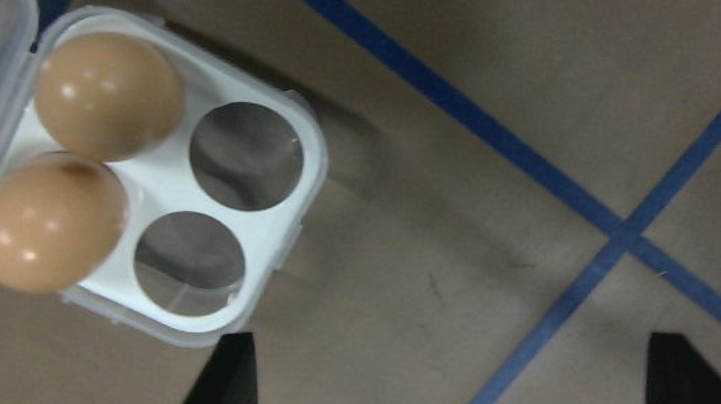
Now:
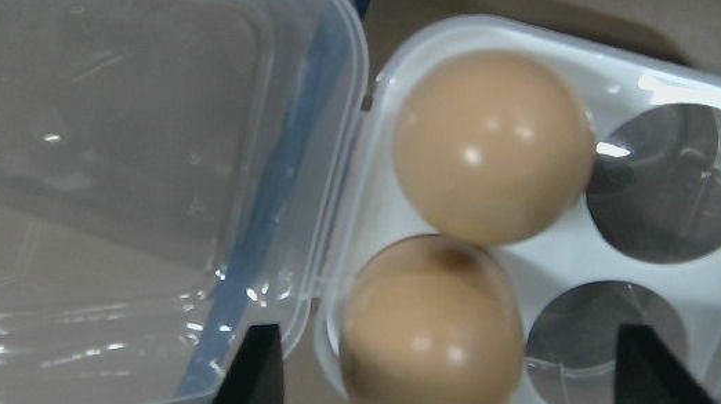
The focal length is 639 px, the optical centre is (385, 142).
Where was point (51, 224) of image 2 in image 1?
out of view
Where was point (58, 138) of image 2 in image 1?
out of view
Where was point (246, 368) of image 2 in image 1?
on the gripper
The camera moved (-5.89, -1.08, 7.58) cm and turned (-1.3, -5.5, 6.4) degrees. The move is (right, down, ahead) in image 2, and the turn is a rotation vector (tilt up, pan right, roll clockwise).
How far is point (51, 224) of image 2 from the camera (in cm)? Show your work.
Same point in image 1: out of view, so can't triangulate
Depth ~ 18.2 cm
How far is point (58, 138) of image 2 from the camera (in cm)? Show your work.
Same point in image 1: out of view, so can't triangulate
Depth ~ 17.6 cm
